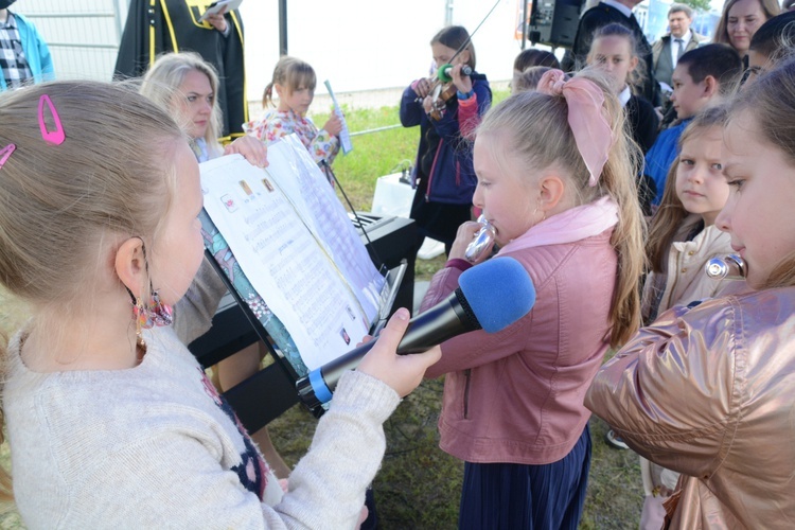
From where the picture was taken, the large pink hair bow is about 37.3in away.
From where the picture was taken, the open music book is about 36.3in away.
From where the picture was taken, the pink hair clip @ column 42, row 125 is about 24.3in away.
